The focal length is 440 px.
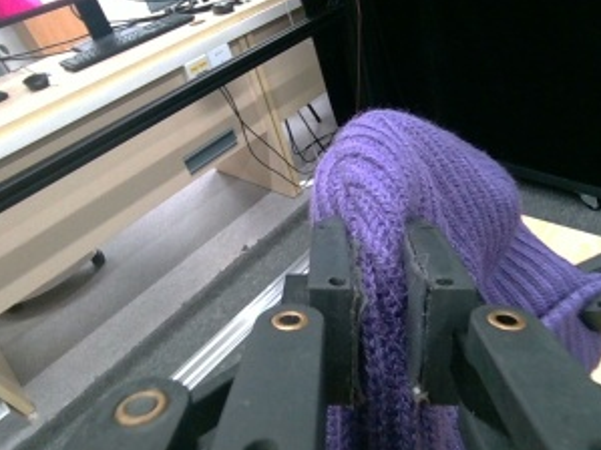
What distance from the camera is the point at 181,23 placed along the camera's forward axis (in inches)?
56.31

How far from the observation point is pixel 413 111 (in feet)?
5.056

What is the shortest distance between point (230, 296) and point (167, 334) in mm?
223

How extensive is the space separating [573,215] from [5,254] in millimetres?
1612

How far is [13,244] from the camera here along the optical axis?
1159 millimetres

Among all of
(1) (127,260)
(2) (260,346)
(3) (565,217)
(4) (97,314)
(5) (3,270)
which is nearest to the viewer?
(2) (260,346)

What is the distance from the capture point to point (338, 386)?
0.082m

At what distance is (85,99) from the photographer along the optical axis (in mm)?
1138

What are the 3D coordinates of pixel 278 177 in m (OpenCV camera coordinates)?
(-0.087, -0.191, 1.781)

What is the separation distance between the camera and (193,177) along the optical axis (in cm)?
147.2

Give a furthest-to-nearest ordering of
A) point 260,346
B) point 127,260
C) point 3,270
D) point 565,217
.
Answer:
1. point 127,260
2. point 565,217
3. point 3,270
4. point 260,346

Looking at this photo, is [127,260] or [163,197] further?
[127,260]

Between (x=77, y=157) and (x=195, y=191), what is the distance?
1.133 meters

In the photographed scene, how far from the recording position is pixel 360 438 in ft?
0.299

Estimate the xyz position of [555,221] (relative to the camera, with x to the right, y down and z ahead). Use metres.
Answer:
(0.796, -0.009, 1.307)

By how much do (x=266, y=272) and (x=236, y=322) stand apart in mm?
212

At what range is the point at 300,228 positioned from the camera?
1.625 m

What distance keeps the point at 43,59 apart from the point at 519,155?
1629mm

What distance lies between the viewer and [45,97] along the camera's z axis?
3.767 ft

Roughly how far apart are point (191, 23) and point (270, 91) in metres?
0.333

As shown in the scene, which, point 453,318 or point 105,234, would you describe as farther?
point 105,234

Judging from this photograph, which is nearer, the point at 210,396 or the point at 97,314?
the point at 210,396

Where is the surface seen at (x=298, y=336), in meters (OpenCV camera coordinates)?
(0.000, 0.017, 0.067)
